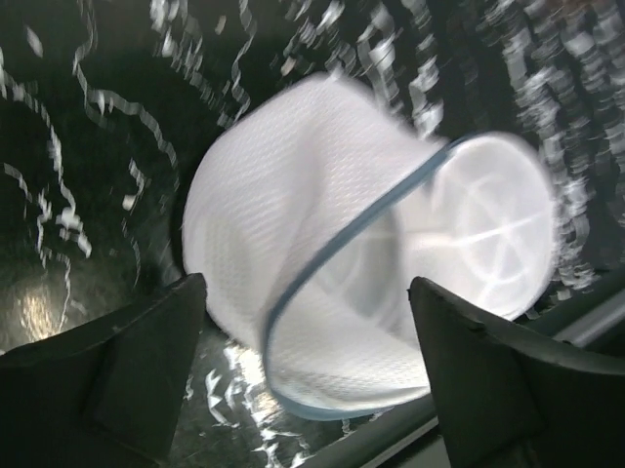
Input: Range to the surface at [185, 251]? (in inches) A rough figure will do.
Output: 8 inches
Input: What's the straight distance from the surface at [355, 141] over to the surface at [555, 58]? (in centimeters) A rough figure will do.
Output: 31 centimeters
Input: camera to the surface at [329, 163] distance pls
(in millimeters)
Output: 186 millimeters
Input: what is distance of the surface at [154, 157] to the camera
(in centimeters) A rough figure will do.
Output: 22 centimeters
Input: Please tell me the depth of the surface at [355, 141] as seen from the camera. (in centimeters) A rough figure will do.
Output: 19 centimeters
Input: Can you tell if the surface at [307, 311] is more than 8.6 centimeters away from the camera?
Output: yes
